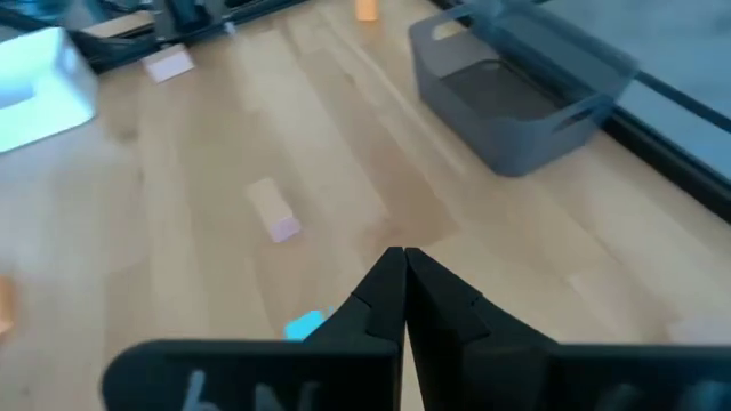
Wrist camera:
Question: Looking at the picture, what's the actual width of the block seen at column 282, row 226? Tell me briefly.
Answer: Roughly 2.9 centimeters.

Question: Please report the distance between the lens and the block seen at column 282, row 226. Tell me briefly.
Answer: It's about 35.1 centimeters away.

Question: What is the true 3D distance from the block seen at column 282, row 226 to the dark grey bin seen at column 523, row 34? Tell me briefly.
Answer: 36.0 centimeters

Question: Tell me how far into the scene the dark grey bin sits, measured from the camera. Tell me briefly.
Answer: 43.7 centimeters, roughly.

